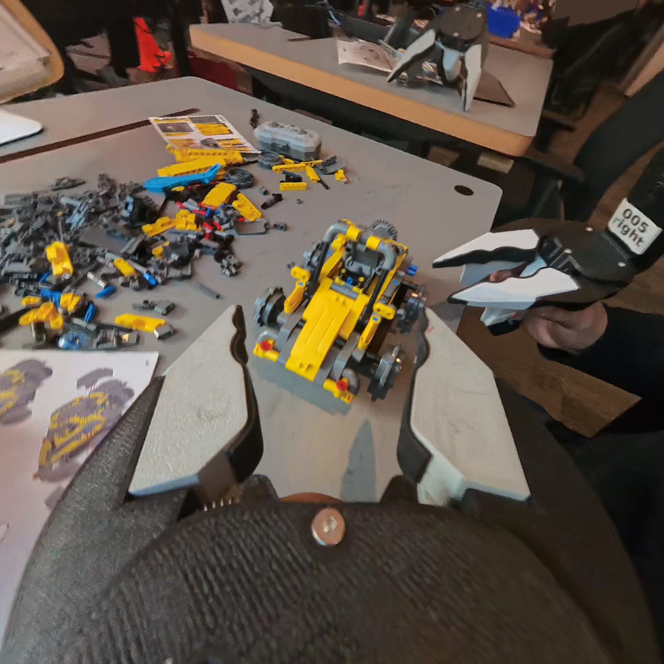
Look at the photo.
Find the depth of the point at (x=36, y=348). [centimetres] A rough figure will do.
21 cm.
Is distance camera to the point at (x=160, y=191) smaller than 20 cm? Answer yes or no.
No.
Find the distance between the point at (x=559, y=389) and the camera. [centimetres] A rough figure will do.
111 cm.
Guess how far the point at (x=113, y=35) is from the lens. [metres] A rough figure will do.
1.51 m.
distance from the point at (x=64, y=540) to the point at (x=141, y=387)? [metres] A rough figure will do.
0.18 m.
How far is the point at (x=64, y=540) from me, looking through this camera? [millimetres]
51 mm.
